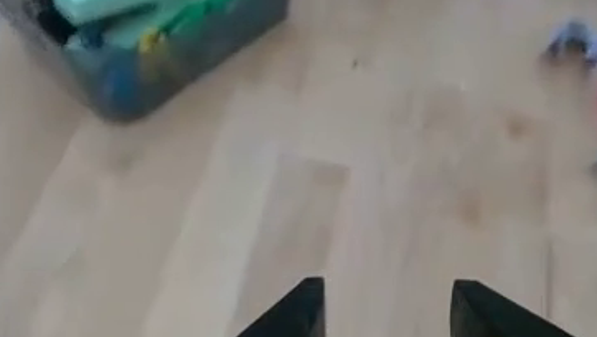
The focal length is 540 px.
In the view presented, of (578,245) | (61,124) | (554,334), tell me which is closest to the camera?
(554,334)

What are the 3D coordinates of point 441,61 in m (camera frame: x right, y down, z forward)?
(0.113, -0.083, 0.419)

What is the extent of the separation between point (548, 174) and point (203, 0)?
284 millimetres

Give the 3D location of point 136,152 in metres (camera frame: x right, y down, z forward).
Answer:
(-0.109, -0.010, 0.369)

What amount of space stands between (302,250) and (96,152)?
154 millimetres

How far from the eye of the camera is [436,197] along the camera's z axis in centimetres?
35.5

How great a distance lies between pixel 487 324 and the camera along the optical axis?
81mm

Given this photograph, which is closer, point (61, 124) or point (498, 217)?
point (498, 217)

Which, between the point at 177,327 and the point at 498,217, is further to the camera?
the point at 498,217

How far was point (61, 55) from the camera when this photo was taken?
1.057 feet

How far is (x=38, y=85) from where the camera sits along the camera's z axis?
1.305ft

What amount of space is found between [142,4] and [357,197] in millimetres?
207

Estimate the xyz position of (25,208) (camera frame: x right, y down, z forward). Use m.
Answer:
(-0.171, 0.026, 0.346)

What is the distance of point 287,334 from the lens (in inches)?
3.10

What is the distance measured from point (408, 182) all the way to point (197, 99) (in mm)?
162

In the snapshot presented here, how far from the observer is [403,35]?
17.00 inches

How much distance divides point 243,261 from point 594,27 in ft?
1.165

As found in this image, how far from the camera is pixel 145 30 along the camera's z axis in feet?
1.308

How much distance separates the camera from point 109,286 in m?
0.320

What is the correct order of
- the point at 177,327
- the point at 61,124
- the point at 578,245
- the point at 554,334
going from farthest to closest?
the point at 61,124 > the point at 578,245 > the point at 177,327 > the point at 554,334

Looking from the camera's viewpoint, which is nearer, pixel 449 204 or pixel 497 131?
pixel 449 204

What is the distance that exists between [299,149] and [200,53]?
99 millimetres

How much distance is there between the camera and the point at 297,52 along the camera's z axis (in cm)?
42.0
